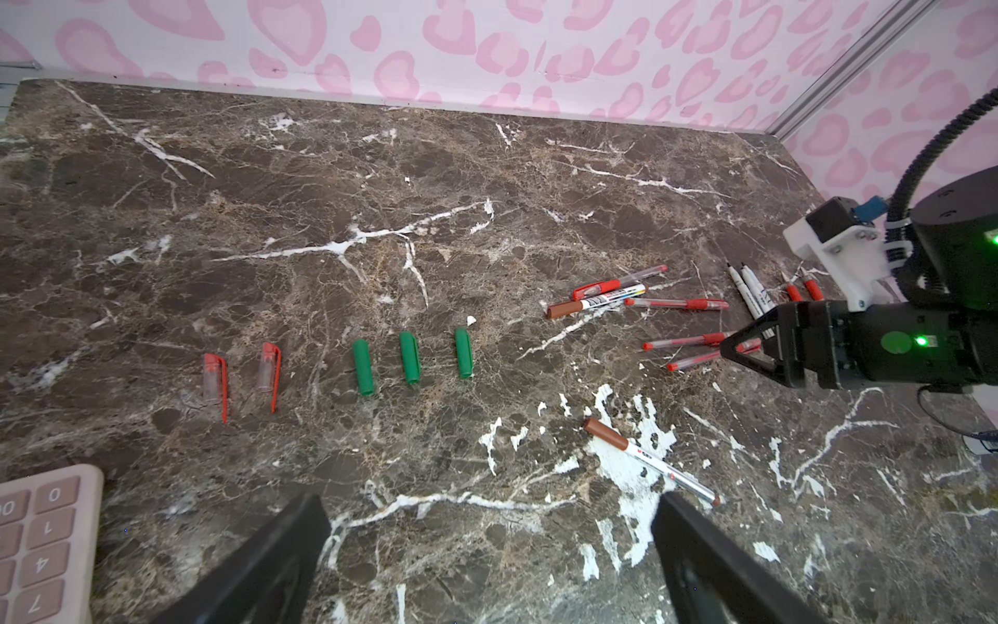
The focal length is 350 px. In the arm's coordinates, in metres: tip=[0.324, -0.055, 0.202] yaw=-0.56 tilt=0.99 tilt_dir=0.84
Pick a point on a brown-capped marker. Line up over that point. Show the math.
Brown-capped marker: pixel (647, 459)
Going straight down, the gripper lands at: (412, 516)
Gap right in the picture ≈ 0.213 m
Gap up in the picture ≈ 0.043 m
Picture right, in the arm's axes = (cos(yaw), sin(yaw)) = (cos(-0.56), sin(-0.56)) = (0.847, -0.531)
Picture up, in the arm's axes = (-sin(yaw), cos(yaw)) = (0.531, 0.847)
Move = gap right * picture right + gap up * picture up = 0.213 * (0.847, -0.531) + 0.043 * (0.531, 0.847) = (0.203, -0.077) m
Target = tip + move = (0.324, -0.055) + (0.203, -0.077) = (0.527, -0.132) m
Length of the move = sqrt(0.203^2 + (-0.077)^2) = 0.217 m
Lined up before moving (within 0.02 m)? 0.217 >= 0.02, so no
